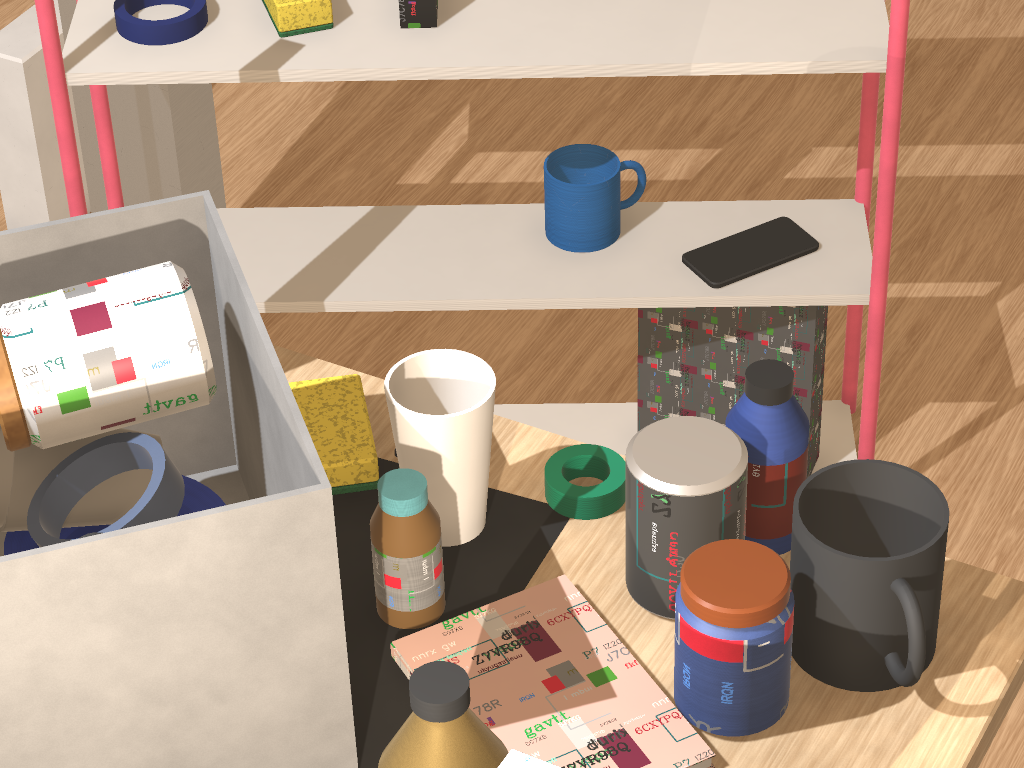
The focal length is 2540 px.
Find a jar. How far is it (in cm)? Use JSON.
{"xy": [733, 638], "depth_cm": 143.8}
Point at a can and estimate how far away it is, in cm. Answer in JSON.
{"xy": [679, 502], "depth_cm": 150.8}
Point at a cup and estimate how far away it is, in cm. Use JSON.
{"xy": [446, 433], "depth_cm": 156.3}
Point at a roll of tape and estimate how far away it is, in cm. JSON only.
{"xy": [585, 496], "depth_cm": 163.8}
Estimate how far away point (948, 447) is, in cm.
311.3
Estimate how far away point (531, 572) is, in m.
1.611
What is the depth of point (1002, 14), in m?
3.928
